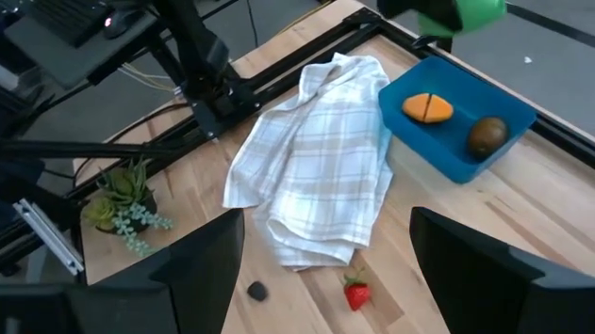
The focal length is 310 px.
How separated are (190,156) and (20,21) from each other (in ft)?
3.30

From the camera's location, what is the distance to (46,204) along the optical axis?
0.54m

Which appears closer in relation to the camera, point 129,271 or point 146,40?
point 129,271

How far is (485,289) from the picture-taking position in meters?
0.07

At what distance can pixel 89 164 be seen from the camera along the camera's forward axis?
0.68 m

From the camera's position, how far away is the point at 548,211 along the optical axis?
387 mm

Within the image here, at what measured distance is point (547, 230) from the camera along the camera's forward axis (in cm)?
37.6

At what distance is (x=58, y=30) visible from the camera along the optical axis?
92.0 cm

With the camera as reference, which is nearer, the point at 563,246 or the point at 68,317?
the point at 68,317

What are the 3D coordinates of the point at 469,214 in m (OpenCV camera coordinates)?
(0.234, 0.066, 0.412)

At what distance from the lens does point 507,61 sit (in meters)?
1.63

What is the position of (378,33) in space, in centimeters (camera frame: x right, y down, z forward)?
(17.4, -28.8, 65.2)

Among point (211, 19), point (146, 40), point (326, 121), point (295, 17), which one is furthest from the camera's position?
point (211, 19)

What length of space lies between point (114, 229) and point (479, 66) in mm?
1874

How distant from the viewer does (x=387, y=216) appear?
441 mm

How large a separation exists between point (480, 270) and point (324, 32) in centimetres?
69.2

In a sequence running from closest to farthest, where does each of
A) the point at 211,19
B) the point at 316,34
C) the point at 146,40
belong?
1. the point at 316,34
2. the point at 146,40
3. the point at 211,19

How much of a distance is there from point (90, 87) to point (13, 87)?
82.3cm

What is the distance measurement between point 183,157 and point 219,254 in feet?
1.88

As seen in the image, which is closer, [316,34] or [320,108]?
[320,108]

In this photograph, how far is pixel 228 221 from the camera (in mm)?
92

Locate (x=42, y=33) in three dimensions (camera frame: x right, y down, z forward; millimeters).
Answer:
(-805, -423, 966)

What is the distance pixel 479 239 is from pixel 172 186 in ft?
1.90
